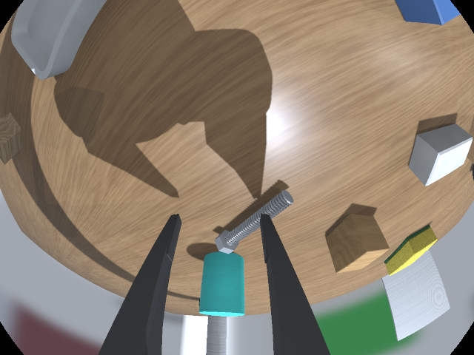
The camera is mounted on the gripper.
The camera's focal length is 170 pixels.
Q: In this image, how far are the gripper's fingertips from the cylinder located at (223, 285), in inches? Reply in plain English.
A: From the end effector fingertips to the cylinder located at (223, 285) it is 3.0 in.
Q: Is the bolt located at (252, 222) left or right of the robot hand? Reply in plain English.
A: The lateral correction needed for the bolt located at (252, 222) is to the right.
Q: Find the left/right offset of the block located at (355, 242) relative to the tips of the gripper. Report lengths in inches. Reply in plain English.
A: With respect to the gripper tips, the lateral displacement of the block located at (355, 242) is 4.0 in right.
Q: Fingertips to the sponge located at (410, 250), what's the distance, in inches? Reply in plain English.
A: Distance from the fingertips to the sponge located at (410, 250): 12.8 in.
Q: From the wrist camera, does point (196, 168) show up left or right of the gripper? Reply in plain English.
A: In this image, point (196, 168) sits on the gripper's left.
Q: Relative to where the hand is now, is point (84, 63) left or right? Reply in plain English.
A: Relative to my fingers, point (84, 63) is on my left.
